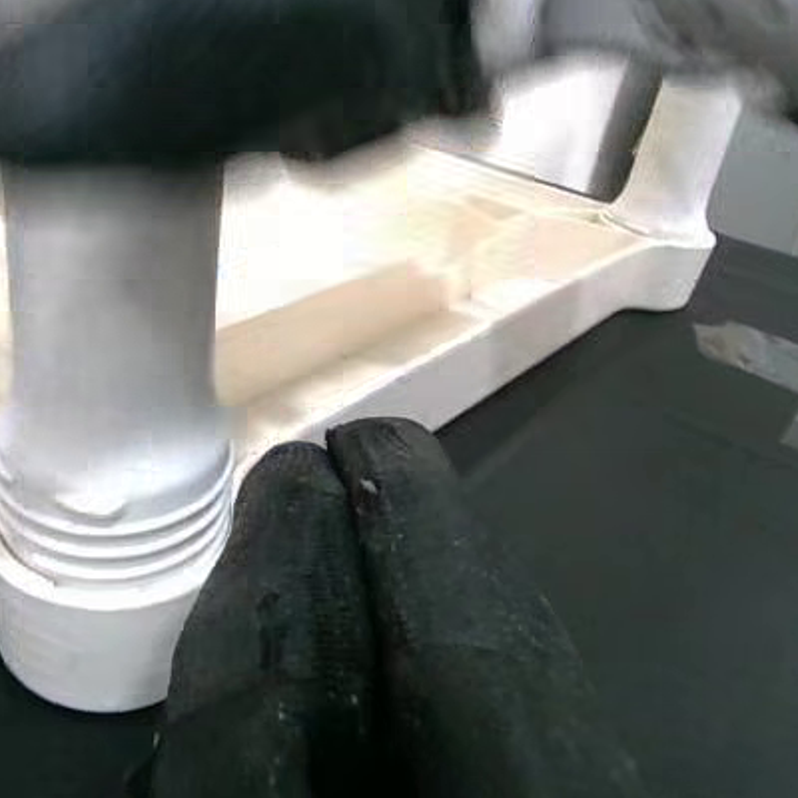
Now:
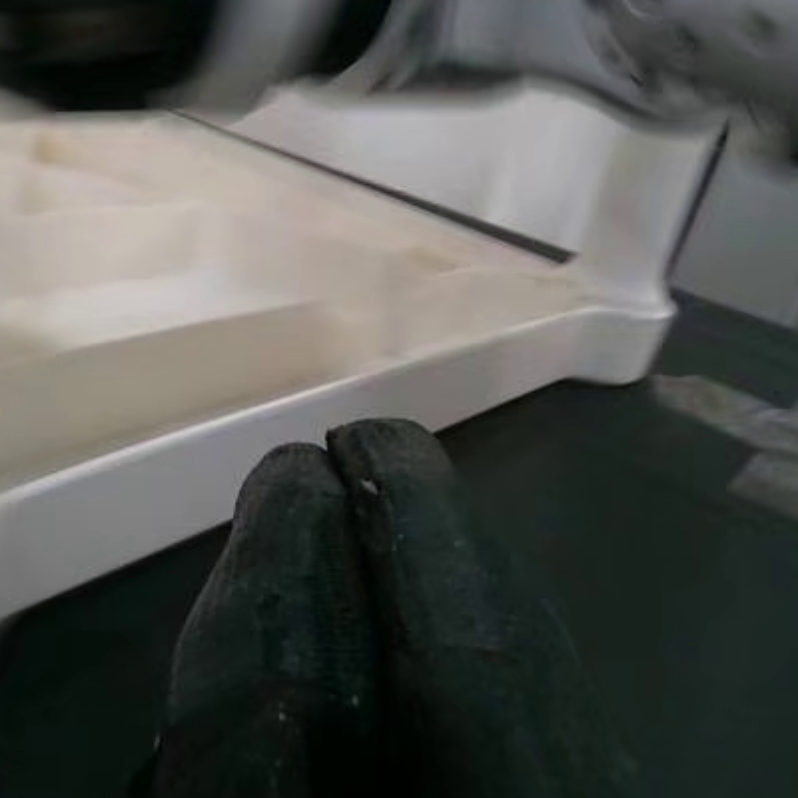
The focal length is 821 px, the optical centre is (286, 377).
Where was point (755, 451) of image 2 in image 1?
out of view
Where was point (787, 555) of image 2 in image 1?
out of view
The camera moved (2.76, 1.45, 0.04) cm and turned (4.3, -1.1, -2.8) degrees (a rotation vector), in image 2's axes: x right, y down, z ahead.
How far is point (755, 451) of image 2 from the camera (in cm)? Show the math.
In image 1: out of view, so can't triangulate
Depth ≈ 32.4 cm
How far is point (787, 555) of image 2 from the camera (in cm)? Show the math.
In image 1: out of view, so can't triangulate
Depth ≈ 26.2 cm
